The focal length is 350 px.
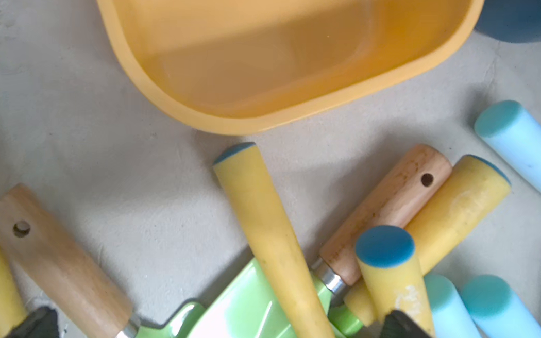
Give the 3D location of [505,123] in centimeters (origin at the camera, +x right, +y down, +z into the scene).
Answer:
(12.6, -2.5, 20.4)

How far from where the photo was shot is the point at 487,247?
0.740ft

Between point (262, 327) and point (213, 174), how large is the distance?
3.05 inches

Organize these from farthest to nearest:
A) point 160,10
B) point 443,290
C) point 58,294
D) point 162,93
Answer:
point 443,290 > point 160,10 > point 58,294 > point 162,93

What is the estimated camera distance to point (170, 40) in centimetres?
17.4

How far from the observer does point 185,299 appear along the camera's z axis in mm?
186

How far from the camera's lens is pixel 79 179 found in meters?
0.172

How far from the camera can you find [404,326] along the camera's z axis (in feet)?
0.309

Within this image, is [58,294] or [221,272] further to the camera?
[221,272]

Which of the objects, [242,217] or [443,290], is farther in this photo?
[443,290]

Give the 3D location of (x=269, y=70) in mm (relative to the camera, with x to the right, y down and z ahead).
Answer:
(-1, -51, 187)

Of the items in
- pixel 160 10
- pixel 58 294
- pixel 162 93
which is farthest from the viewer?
pixel 160 10

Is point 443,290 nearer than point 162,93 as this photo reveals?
No

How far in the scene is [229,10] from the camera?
181 millimetres

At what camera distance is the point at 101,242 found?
0.175 meters

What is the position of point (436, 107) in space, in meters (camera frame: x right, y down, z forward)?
(0.096, -0.035, 0.215)

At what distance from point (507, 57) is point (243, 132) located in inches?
7.61

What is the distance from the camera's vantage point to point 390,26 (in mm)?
194

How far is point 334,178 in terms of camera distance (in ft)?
0.656

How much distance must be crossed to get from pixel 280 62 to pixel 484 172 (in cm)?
11.3

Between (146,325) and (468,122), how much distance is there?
0.699 feet

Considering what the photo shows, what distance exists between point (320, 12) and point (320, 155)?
2.98 inches

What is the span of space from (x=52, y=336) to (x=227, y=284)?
0.106 m
